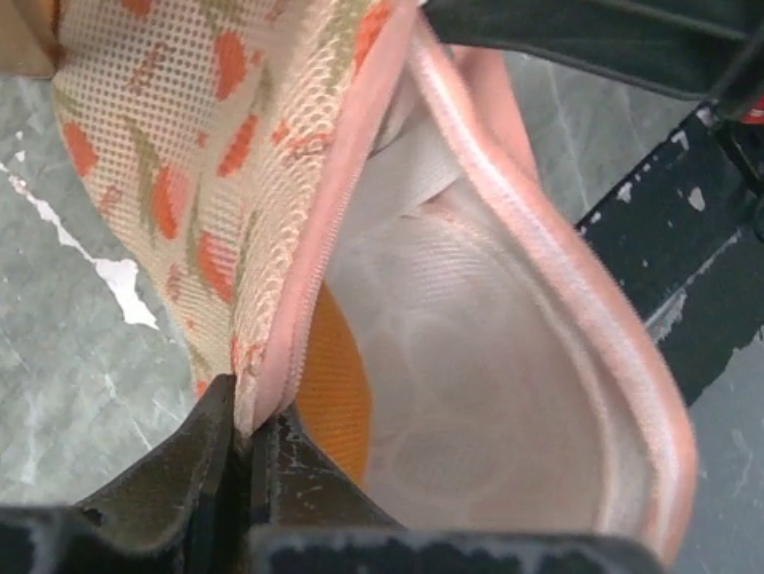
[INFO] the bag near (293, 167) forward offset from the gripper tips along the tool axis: 4 cm
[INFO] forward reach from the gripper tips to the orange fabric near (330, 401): 3 cm
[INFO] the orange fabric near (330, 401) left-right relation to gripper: right
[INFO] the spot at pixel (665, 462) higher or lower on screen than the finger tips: lower
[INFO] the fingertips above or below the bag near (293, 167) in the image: below
